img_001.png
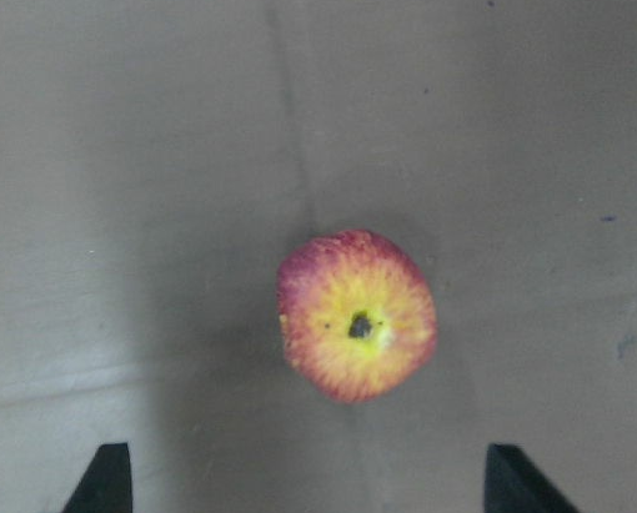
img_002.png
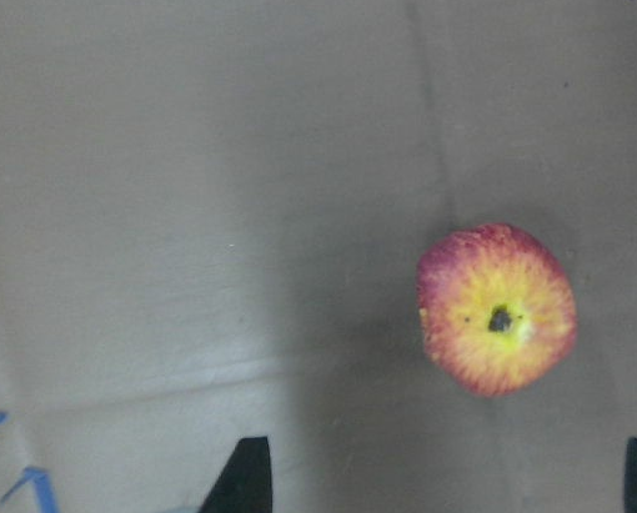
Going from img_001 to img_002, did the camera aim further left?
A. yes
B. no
A

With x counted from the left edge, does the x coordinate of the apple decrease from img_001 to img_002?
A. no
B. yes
A

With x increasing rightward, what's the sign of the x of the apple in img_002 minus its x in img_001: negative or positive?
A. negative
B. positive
B

